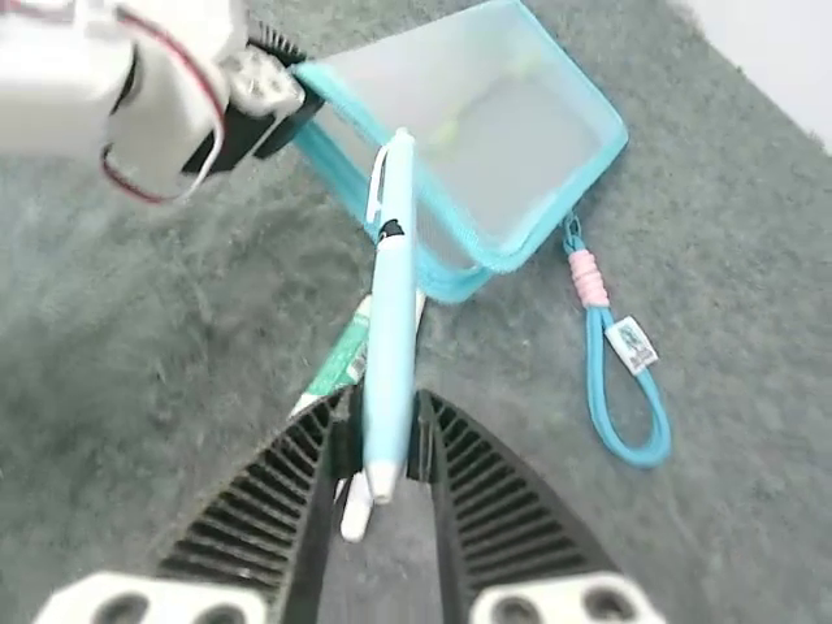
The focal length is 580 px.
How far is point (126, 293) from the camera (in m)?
0.283
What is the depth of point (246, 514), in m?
0.092
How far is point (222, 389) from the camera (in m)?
0.277
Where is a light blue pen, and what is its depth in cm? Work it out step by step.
Pixel: (391, 341)
Edges: (371, 316), (414, 317)
Size in the image = √((414 − 371)² + (317 − 316)²) = 43 px
Real size ≈ 1.1 cm
Depth = focal length × real size / size in the image = 580 × 1.1 / 43 = 14.8 cm
